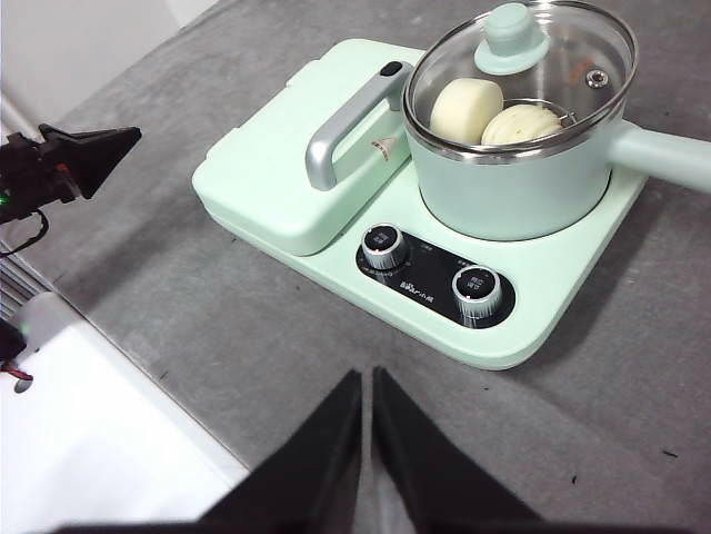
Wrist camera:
How far does the spot at pixel (x=227, y=487) lie from the point of view of this shot (centimeters)? Use a full sentence.
Answer: The range from the camera to the spot at pixel (x=227, y=487) is 38.1 centimetres.
Compute the depth of the spot at pixel (x=226, y=220) in camera coordinates. Use centimeters. Use a full sentence.
Answer: Seen from the camera, the spot at pixel (x=226, y=220) lies at a depth of 48.4 centimetres.
Compute the depth of the spot at pixel (x=241, y=399) in camera coordinates. Use centimeters. Use a full sentence.
Answer: The depth of the spot at pixel (x=241, y=399) is 42.3 centimetres.
How far is the spot at pixel (x=646, y=322) from me, looking through this camera (centimeters)? Use a full sentence.
Answer: The range from the camera to the spot at pixel (x=646, y=322) is 37.8 centimetres.
Let me know the depth of the spot at pixel (x=622, y=506). Use centimeters. Use a full sentence.
Answer: The spot at pixel (x=622, y=506) lies at roughly 31.2 centimetres from the camera.
what's the real distance the spot at pixel (x=226, y=220) to the spot at pixel (x=622, y=506)
Use centimeters. Use a full sentence.
Answer: From the spot at pixel (x=226, y=220) to the spot at pixel (x=622, y=506) it is 39.2 centimetres.
Judge whether the spot at pixel (x=394, y=300) lies more than 20 centimetres away from the camera. Return a boolean.
Answer: True
How far away does the spot at pixel (x=382, y=147) sit from the point where this was shot (centimeters)? Use a full sentence.
Answer: In camera coordinates, the spot at pixel (x=382, y=147) has a depth of 44.2 centimetres.
